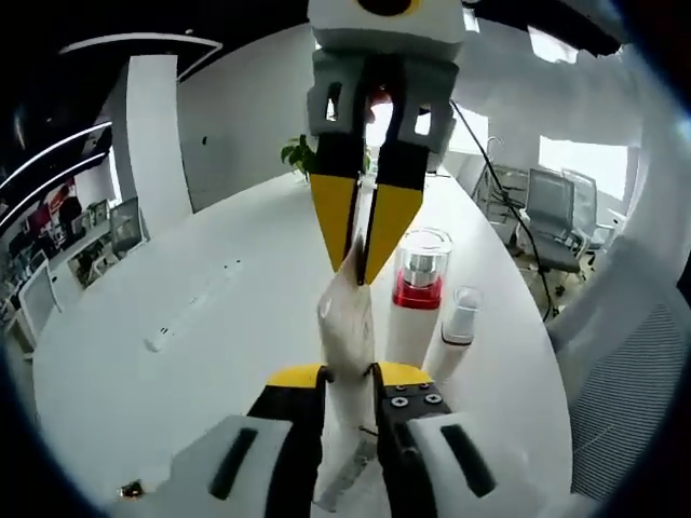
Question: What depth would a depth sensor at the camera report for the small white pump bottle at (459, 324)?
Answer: approximately 16.1 cm

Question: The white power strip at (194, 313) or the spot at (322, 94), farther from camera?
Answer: the white power strip at (194, 313)

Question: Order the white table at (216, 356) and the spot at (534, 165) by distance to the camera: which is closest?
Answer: the white table at (216, 356)

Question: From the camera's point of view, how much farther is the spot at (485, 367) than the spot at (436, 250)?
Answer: approximately 7.2 cm

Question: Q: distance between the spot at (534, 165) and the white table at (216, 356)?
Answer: approximately 289.1 cm

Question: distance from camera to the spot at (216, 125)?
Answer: approximately 236.6 cm

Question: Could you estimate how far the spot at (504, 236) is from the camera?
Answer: approximately 188.9 cm

